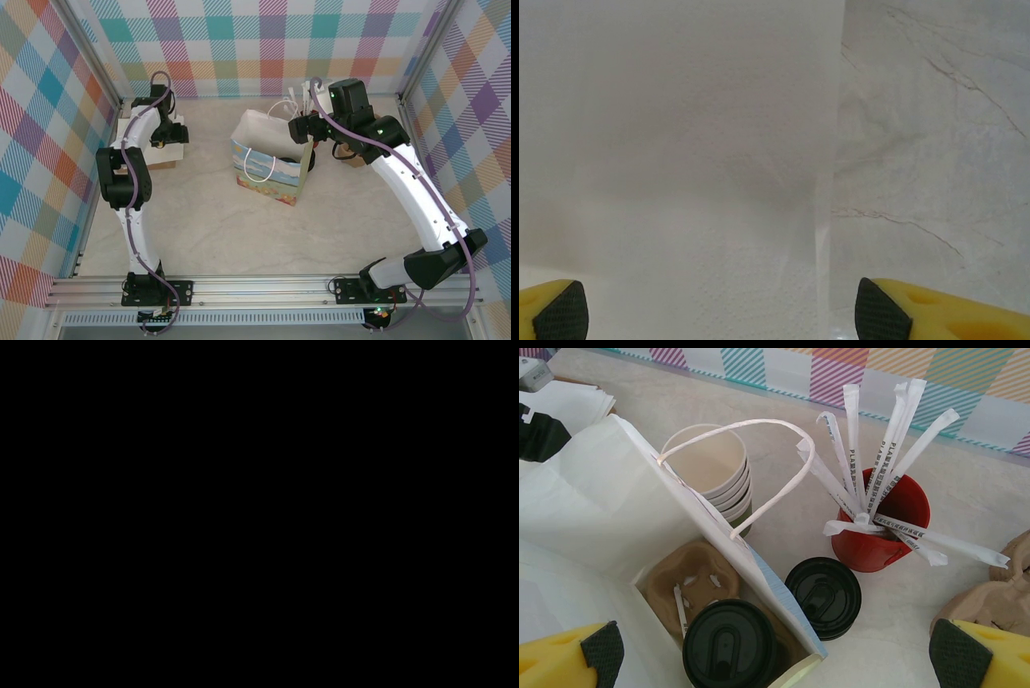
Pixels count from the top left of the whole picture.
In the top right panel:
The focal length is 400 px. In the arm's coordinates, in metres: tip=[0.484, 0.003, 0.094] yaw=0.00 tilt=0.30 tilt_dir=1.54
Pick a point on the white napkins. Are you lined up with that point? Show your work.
White napkins: pixel (652, 108)
Where the gripper would land: (717, 209)
Gap right in the picture: about -0.025 m
Gap up in the picture: about 0.042 m
Picture right, in the arm's axes = (cos(yaw), sin(yaw)) = (cos(0.00), sin(0.00)) = (1.000, 0.000)
Picture up, in the arm's axes = (-sin(yaw), cos(yaw)) = (0.000, 1.000)
Move = gap right * picture right + gap up * picture up = -0.025 * (1.000, 0.000) + 0.042 * (0.000, 1.000) = (-0.025, 0.042) m
Target = tip + move = (0.484, 0.003) + (-0.025, 0.042) = (0.459, 0.045) m
Length of the move = sqrt((-0.025)^2 + 0.042^2) = 0.049 m
Lined up (within 0.02 m)? 0.049 >= 0.02, so no
